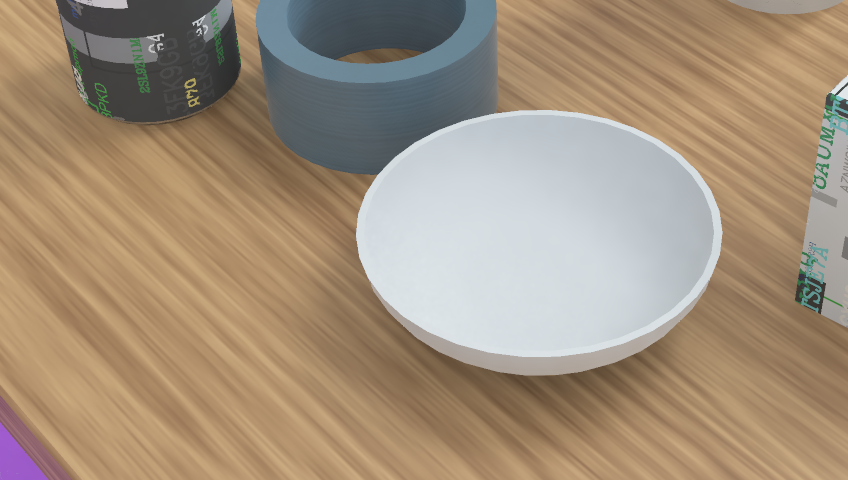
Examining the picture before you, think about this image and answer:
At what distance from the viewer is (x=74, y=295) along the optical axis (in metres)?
0.63

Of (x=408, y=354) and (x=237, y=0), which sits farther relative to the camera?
(x=237, y=0)

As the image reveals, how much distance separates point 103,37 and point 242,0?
116mm

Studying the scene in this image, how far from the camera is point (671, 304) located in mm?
590

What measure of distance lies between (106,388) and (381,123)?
0.16m

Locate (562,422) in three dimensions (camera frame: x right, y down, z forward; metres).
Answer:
(0.049, 0.065, 0.571)

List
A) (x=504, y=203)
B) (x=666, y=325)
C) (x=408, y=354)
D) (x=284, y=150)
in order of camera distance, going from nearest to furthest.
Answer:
(x=666, y=325) → (x=408, y=354) → (x=504, y=203) → (x=284, y=150)

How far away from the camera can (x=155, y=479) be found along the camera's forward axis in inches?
22.08

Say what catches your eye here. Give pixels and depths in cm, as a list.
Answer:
- bowl (539, 240): 63.4 cm

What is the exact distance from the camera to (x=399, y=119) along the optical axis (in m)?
0.66

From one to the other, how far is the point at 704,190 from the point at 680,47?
144 mm

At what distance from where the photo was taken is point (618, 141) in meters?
0.64

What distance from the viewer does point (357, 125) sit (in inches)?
25.88

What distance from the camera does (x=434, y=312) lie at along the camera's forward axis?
0.60 meters

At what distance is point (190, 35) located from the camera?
0.68 meters

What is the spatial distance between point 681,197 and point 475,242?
0.269ft

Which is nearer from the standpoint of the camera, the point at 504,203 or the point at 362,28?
the point at 504,203

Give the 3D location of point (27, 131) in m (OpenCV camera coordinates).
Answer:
(-0.174, -0.048, 0.707)
